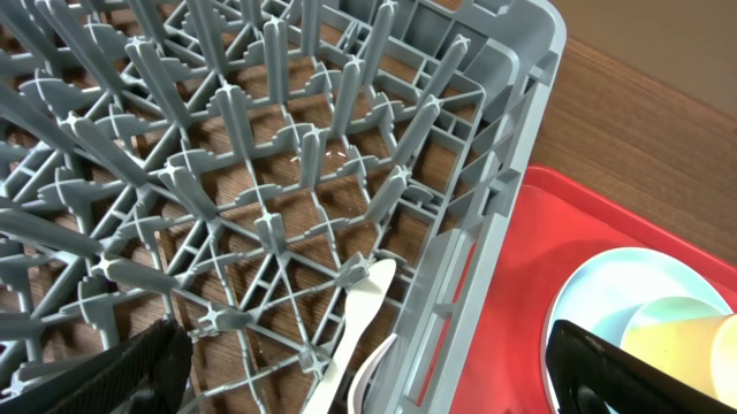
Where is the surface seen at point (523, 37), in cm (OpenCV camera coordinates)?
(11.2, -12.5, 27.2)

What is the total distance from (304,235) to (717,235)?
39.2 centimetres

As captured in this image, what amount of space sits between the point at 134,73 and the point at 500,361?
0.348m

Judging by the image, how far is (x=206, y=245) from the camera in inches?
9.74

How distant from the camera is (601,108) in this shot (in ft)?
1.230

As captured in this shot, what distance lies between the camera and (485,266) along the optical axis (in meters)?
0.189

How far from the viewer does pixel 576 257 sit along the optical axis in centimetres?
31.6

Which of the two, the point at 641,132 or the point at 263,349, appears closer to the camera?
the point at 263,349

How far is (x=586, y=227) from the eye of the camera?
1.073 feet

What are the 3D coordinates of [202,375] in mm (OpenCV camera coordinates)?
(-107, 107, 237)

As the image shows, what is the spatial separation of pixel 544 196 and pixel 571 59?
0.167 metres

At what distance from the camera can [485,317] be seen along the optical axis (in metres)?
0.284

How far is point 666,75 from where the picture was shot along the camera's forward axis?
15.30 inches

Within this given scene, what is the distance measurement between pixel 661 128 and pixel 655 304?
8.64 inches

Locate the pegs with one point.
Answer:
(278, 231)

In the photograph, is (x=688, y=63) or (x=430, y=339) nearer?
(x=430, y=339)

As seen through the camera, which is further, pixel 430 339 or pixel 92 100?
pixel 92 100

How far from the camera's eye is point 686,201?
361 mm
